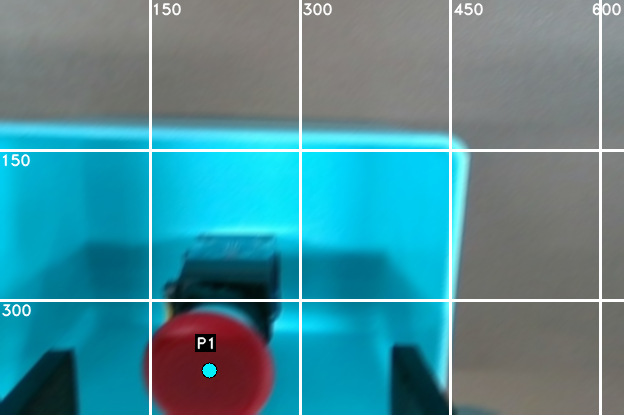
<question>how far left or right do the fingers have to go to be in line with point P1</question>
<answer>Left: 0.007 m.</answer>
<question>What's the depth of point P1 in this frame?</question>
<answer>~0.151 m.</answer>
